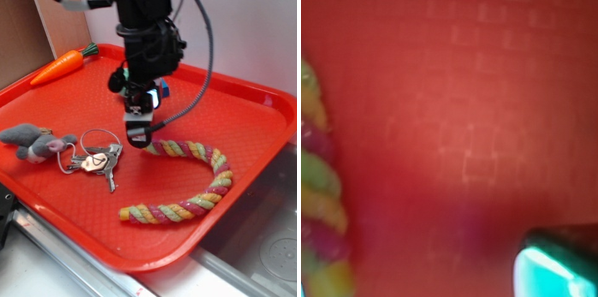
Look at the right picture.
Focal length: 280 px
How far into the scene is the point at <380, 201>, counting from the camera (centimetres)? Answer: 8.8 centimetres
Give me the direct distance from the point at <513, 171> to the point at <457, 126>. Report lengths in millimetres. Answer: 23 millimetres
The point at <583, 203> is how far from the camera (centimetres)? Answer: 9.4 centimetres
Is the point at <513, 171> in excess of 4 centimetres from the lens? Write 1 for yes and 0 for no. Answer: 1
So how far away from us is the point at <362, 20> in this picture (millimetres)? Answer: 91 millimetres
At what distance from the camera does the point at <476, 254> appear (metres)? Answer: 0.090 metres
